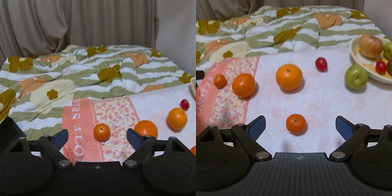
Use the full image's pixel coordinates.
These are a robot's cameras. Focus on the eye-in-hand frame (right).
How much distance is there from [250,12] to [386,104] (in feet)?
4.713

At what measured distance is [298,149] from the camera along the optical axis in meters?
0.219

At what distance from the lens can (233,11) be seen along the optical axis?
1038 millimetres

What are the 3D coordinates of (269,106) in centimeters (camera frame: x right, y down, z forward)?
(-5.3, 1.8, 27.6)

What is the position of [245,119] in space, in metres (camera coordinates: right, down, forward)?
(-0.104, 0.047, 0.264)

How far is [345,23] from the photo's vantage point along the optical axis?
0.771 meters

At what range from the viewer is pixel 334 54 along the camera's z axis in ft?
1.120

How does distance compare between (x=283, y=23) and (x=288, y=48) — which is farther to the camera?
(x=283, y=23)

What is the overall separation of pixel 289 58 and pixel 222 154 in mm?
329

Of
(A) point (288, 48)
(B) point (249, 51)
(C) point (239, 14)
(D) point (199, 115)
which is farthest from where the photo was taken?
(C) point (239, 14)

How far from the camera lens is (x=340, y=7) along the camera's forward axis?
969 mm

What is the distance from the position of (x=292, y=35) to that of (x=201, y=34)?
2.715ft

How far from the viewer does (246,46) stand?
2.338ft

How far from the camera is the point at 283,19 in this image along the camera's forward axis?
884 mm

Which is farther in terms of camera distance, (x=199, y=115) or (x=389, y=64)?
(x=199, y=115)

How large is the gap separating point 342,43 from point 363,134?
0.661 meters

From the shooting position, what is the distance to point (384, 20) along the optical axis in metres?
0.752
